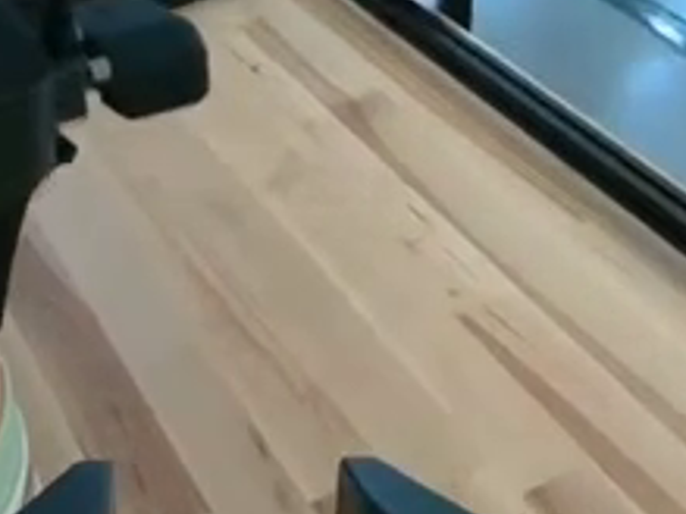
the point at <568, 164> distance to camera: 70.6 cm
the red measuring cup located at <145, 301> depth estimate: not found
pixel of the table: <436, 261>
